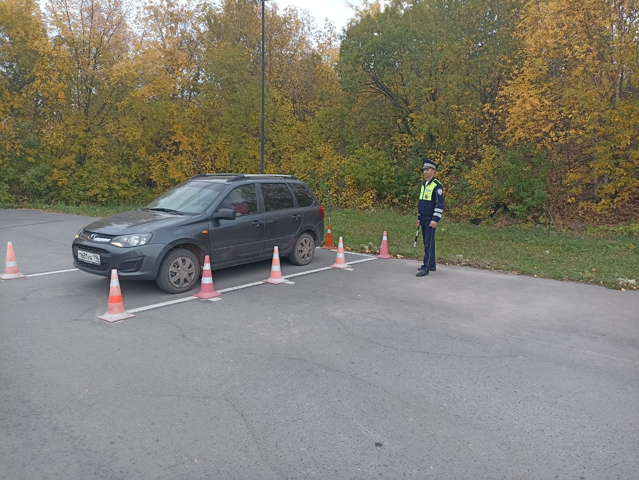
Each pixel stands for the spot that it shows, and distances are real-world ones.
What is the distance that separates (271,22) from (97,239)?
107 feet

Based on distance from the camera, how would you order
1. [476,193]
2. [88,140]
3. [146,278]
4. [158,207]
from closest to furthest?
1. [146,278]
2. [158,207]
3. [476,193]
4. [88,140]

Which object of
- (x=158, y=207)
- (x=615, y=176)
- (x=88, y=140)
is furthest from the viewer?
(x=88, y=140)

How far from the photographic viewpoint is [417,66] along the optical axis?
2134cm

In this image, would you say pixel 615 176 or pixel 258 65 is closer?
pixel 615 176

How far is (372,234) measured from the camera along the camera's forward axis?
13555 mm

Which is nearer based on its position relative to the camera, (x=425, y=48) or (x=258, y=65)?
(x=425, y=48)

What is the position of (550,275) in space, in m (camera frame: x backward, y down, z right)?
(-8.59, 0.66, 4.33)

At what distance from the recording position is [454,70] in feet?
65.0

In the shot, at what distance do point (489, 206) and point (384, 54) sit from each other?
9.45 metres

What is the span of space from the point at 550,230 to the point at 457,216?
5345 millimetres

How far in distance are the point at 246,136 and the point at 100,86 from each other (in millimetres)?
8838

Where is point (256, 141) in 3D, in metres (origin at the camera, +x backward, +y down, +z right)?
(-29.48, -6.32, -4.07)

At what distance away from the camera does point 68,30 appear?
84.4ft

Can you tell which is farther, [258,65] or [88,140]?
[258,65]

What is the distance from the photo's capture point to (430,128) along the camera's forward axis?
21203 mm

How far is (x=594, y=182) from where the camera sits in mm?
17703

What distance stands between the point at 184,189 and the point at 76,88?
23542 mm

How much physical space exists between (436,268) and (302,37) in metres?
32.2

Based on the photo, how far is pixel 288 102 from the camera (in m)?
29.7

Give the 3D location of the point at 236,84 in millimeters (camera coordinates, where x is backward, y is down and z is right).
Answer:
(-29438, -9998, -5320)

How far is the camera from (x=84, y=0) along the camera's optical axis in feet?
87.9

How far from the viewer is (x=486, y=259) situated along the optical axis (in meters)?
9.91
